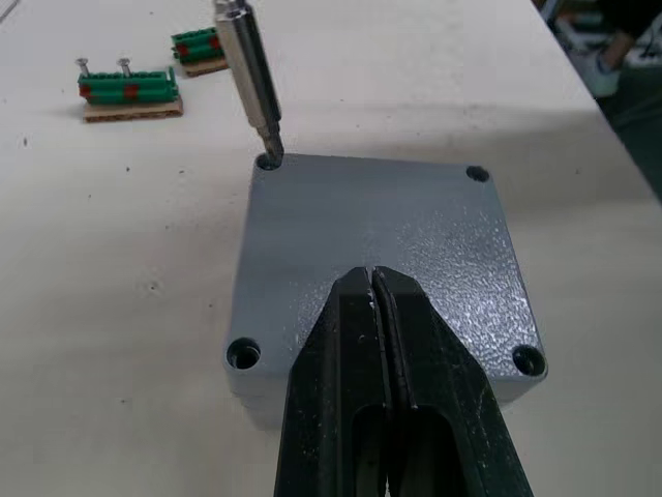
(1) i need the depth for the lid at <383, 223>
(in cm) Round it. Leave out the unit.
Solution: 12
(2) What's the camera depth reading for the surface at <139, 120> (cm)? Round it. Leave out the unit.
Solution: 21
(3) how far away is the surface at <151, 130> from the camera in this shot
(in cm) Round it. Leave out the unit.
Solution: 21
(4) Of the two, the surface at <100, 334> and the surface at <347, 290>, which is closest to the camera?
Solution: surface at <347, 290>
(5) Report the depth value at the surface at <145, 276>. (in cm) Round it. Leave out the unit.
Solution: 16
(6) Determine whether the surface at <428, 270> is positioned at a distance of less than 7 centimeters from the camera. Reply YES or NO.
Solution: NO
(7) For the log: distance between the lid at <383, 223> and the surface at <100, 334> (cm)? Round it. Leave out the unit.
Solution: 11
